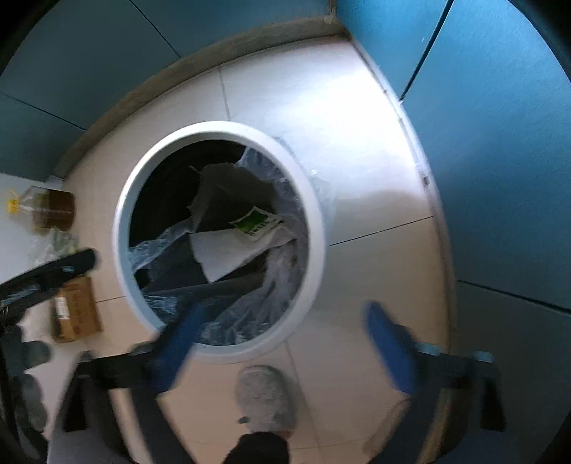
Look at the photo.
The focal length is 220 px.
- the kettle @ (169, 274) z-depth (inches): Not in view
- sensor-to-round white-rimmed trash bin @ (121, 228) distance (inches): 8.3
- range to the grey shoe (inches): 15.9
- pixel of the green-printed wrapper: (257, 221)
